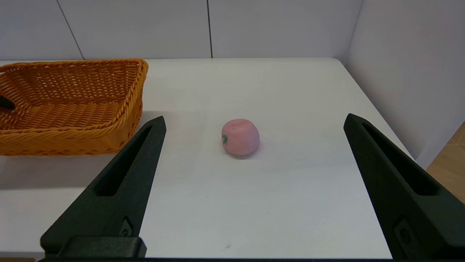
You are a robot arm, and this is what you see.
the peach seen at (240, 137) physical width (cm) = 6
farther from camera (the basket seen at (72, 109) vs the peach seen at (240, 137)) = basket
